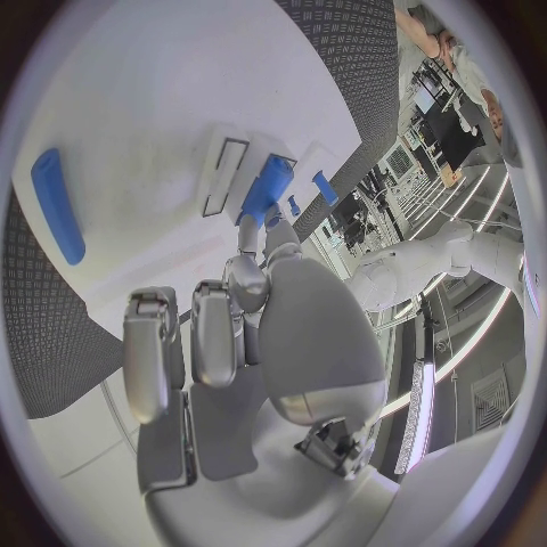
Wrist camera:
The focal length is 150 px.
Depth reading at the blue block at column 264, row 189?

~4.6 in

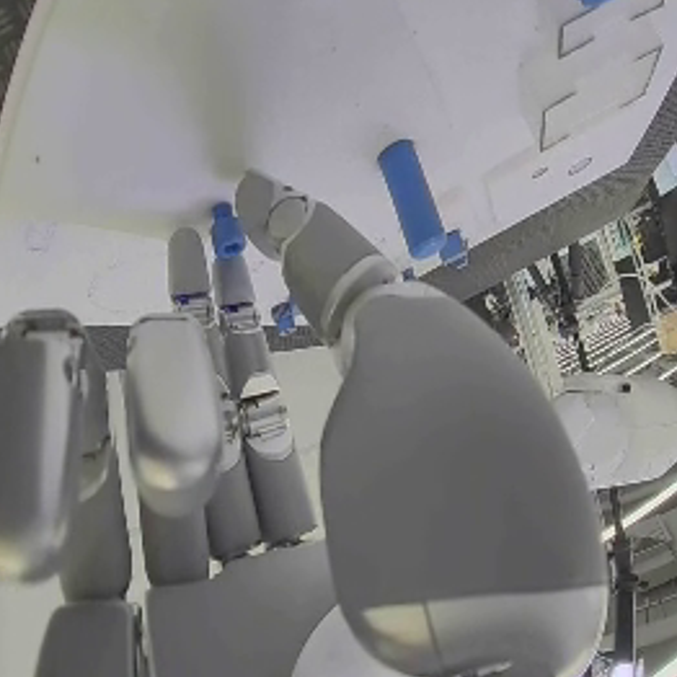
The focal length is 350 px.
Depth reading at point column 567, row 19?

~3.6 in

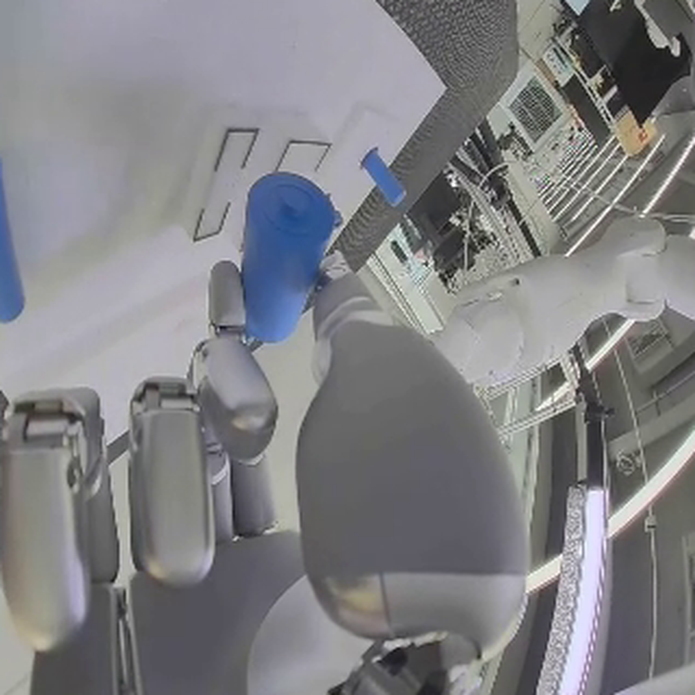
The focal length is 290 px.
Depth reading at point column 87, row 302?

~4.3 in

